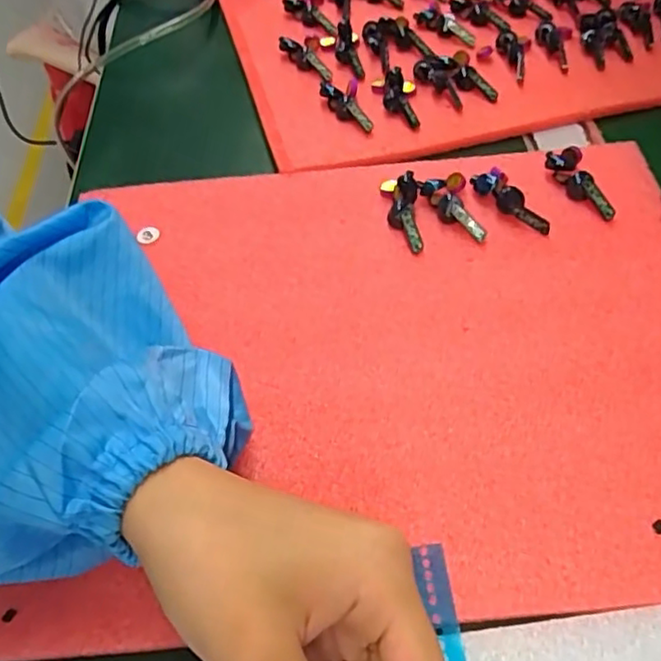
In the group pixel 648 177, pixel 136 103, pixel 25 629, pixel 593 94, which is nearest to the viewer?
pixel 25 629

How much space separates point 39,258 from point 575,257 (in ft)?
0.894

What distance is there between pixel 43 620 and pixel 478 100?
395 mm

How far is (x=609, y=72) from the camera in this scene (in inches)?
17.80

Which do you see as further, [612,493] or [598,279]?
[598,279]

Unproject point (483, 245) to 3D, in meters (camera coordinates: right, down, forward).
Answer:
(0.085, -0.047, 0.350)

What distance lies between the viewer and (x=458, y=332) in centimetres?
31.6

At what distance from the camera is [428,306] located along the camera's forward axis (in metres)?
0.326

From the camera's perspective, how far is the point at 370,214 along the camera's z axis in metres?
0.366

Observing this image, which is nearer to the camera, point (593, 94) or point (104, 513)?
point (104, 513)

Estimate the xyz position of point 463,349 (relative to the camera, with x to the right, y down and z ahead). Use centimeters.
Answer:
(6.5, 1.0, 31.0)

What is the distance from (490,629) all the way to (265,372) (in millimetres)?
148

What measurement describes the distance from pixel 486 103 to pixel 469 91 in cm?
1.5

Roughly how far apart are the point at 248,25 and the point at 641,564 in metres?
0.473

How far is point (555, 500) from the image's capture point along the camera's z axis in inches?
10.34

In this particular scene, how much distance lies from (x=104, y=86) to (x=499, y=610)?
0.460 meters

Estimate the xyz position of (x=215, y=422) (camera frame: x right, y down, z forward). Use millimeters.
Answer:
(-43, 35, 236)

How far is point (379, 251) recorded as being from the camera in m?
0.351

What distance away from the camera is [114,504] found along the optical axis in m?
0.191

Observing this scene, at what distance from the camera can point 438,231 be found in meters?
0.359

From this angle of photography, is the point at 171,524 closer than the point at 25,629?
Yes

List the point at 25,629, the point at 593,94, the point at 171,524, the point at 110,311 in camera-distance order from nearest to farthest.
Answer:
1. the point at 171,524
2. the point at 25,629
3. the point at 110,311
4. the point at 593,94

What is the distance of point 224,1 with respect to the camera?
543mm
